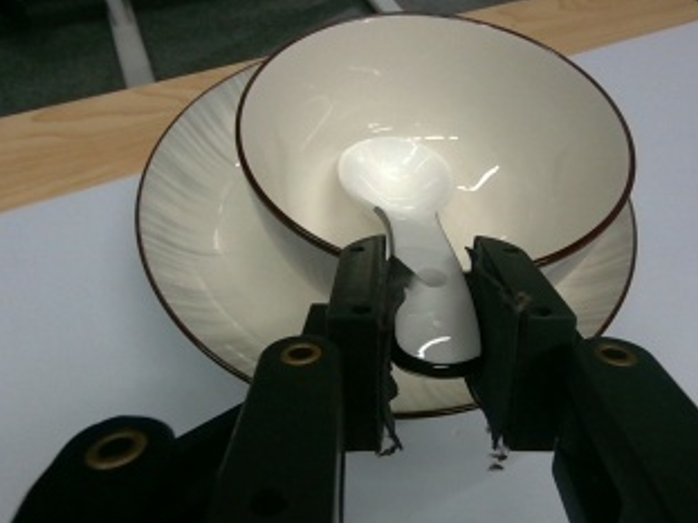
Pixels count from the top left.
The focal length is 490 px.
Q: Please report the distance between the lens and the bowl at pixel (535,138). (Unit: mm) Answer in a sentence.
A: The depth of the bowl at pixel (535,138) is 169 mm.
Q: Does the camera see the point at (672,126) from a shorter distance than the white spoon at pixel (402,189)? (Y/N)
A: N
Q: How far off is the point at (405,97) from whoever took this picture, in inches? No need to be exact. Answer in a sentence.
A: The estimated depth of the point at (405,97) from the camera is 7 in.
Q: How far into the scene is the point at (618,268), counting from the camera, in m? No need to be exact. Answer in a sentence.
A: The point at (618,268) appears at a camera distance of 0.16 m.
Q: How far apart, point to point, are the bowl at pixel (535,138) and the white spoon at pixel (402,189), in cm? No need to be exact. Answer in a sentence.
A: Measured in 3D, the distance from the bowl at pixel (535,138) to the white spoon at pixel (402,189) is 5 cm.
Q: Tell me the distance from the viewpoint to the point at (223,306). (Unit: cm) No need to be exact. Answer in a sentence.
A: The distance from the camera to the point at (223,306) is 16 cm.
